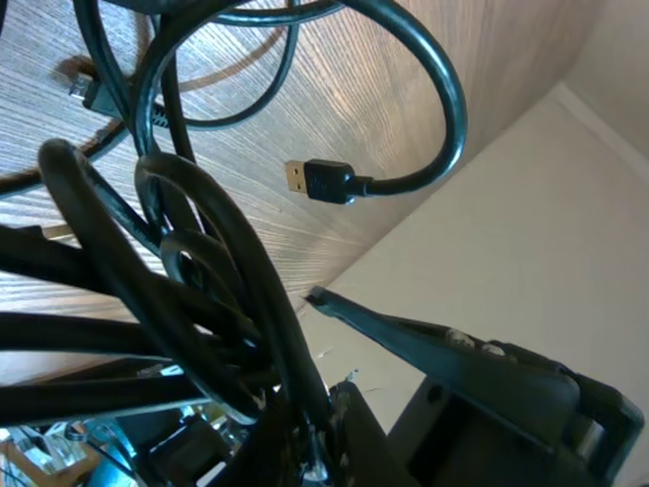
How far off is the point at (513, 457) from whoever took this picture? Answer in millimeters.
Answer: About 134 millimeters.
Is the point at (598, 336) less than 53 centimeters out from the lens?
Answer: no
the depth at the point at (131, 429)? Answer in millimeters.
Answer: That's 457 millimeters.
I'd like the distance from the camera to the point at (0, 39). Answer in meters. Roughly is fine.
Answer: That's 0.15 meters.
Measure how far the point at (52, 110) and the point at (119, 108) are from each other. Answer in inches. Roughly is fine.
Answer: 1 inch or so.
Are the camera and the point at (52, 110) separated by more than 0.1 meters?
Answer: yes
